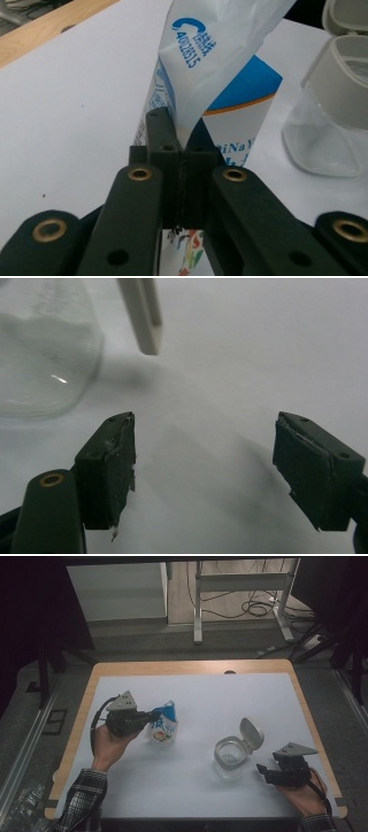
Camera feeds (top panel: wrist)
what is distance of pixel (x=55, y=188) to the camera
Answer: I'd say 233 millimeters.
distance from camera to pixel (x=28, y=47)?
Answer: 398 millimeters, roughly.
Quick one: depth of pixel (x=342, y=68)?
Answer: 218 millimeters, roughly.
I'm trying to tell which is farther from the camera, pixel (x=208, y=232) or pixel (x=303, y=24).
Answer: Pixel (x=303, y=24) is the more distant one.
what is distance of pixel (x=287, y=219) to the camera
Answer: Roughly 63 millimeters.
Find the depth of pixel (x=329, y=138).
Answer: Looks like 261 millimeters.
how far apart pixel (x=329, y=138) and pixel (x=208, y=232)
Answer: The distance is about 213 millimeters.
